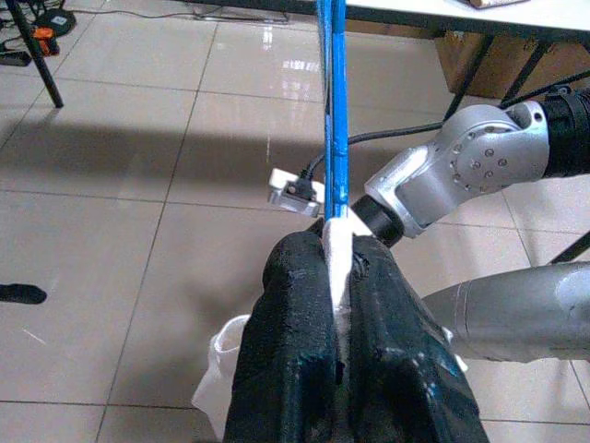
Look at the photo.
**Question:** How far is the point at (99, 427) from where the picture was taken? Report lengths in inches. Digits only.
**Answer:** 31.6

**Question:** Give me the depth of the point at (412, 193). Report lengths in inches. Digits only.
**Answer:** 11.2

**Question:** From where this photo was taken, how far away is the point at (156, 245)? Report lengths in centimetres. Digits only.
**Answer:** 102.4

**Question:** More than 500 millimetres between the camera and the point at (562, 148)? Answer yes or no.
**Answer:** No

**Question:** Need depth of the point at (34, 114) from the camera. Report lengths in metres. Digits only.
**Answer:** 1.241

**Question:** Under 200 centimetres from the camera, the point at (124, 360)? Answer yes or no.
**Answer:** Yes

